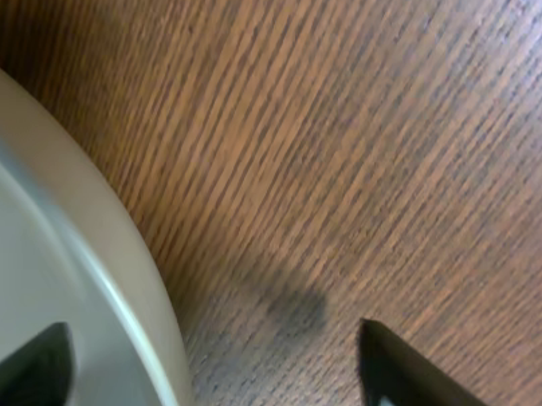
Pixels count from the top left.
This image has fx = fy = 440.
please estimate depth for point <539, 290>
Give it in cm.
11.2 centimetres or so.
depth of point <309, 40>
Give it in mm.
It's roughly 91 millimetres from the lens.
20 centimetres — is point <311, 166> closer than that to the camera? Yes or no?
yes
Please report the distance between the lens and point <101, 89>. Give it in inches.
Depth: 3.7 inches.
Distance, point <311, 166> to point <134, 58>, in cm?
I'd say 4.7 centimetres.
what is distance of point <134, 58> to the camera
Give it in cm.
I'd say 9.2 centimetres.
